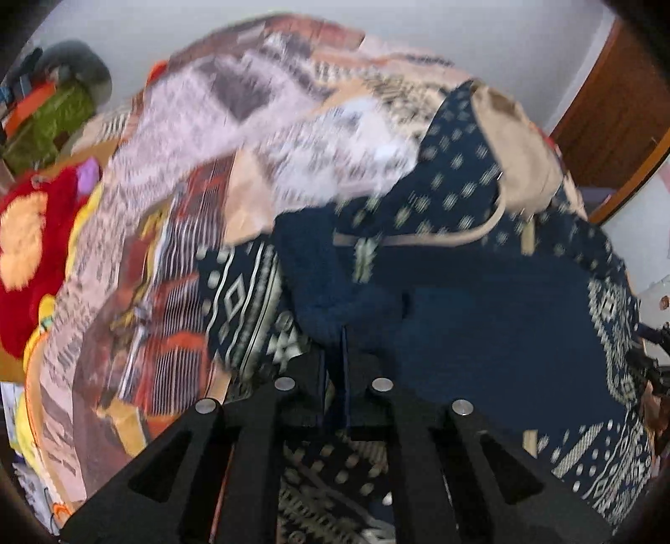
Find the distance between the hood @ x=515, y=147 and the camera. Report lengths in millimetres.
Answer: Approximately 230 mm.
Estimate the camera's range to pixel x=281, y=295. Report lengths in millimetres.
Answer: It's about 177 mm away.
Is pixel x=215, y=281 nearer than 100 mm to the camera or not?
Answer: no
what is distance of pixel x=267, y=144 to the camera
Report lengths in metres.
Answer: I'd estimate 0.208 m.
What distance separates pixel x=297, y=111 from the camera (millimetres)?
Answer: The camera is 290 mm from pixel x=297, y=111.
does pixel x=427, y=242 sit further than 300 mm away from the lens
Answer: no
